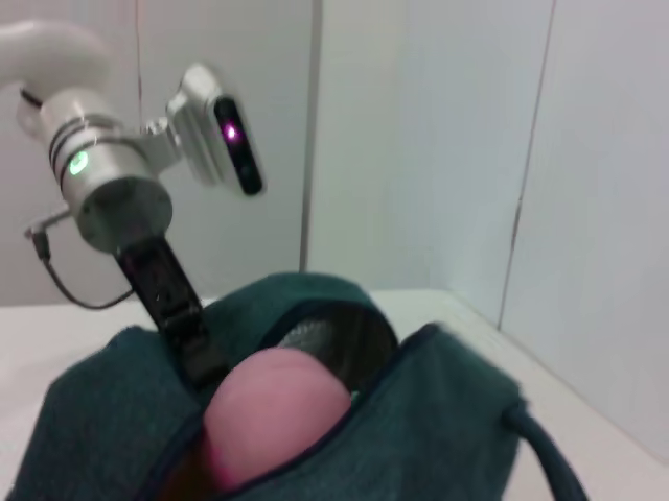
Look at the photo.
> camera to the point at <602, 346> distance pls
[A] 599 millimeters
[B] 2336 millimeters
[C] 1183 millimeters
A
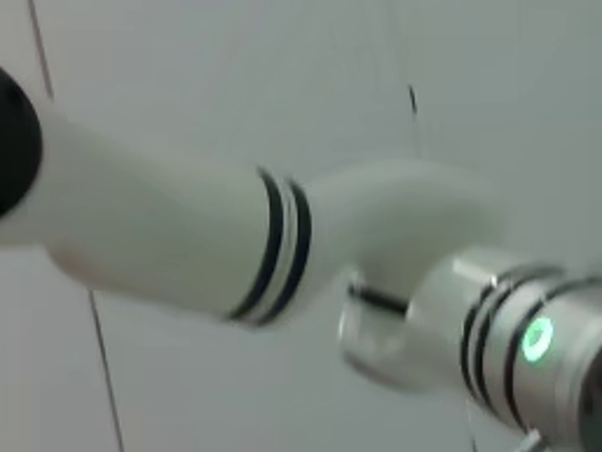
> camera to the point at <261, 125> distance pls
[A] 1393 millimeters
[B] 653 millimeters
A
